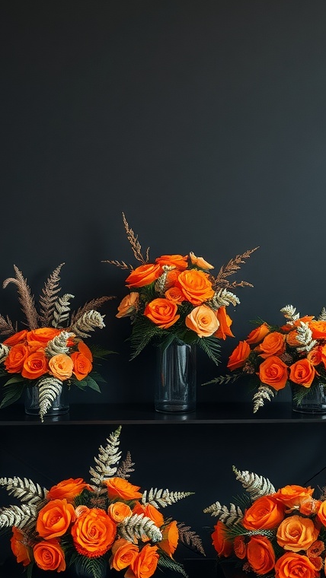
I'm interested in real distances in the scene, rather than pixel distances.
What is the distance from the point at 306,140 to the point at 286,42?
345 mm

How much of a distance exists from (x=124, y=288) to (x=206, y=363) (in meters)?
0.39

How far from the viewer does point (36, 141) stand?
8.13ft

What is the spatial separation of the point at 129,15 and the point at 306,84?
2.15 ft

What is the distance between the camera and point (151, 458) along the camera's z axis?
2479 millimetres

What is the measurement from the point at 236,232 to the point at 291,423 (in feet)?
2.24

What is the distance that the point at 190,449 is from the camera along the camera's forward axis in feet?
8.14

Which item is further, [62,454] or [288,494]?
[62,454]

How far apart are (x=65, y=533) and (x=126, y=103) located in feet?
4.71

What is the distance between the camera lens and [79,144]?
97.7 inches

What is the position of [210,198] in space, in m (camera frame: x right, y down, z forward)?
(0.17, -0.32, 2.48)

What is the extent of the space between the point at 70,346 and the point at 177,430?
54 cm

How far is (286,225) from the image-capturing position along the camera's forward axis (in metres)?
2.49

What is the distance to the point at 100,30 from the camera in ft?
8.15

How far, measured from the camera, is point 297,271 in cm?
248

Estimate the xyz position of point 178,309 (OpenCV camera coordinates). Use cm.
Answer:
(5, 6, 213)

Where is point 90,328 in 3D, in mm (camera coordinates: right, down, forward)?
(-229, 124, 2235)

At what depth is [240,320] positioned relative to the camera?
8.13 ft

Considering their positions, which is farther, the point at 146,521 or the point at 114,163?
the point at 114,163

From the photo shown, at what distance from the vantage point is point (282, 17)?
249 centimetres

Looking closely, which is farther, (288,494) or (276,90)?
(276,90)
